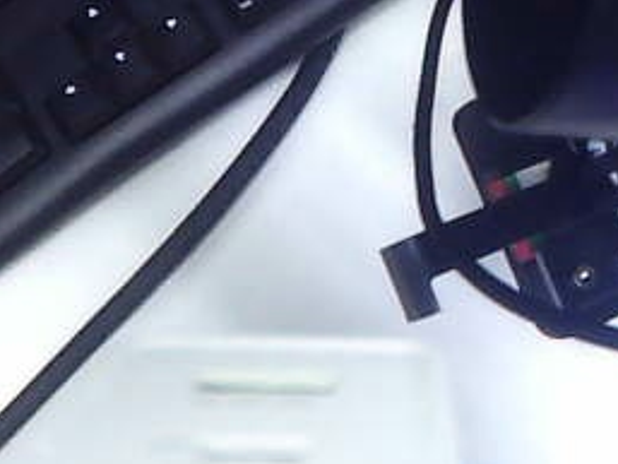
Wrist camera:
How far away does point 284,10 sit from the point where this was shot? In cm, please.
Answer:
34.4 centimetres
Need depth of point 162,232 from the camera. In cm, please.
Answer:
36.6 centimetres
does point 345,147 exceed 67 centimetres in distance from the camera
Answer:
No
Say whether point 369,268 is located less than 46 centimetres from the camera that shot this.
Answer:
Yes
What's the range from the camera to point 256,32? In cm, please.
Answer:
34.5 centimetres
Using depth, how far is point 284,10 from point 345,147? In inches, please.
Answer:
2.0 inches
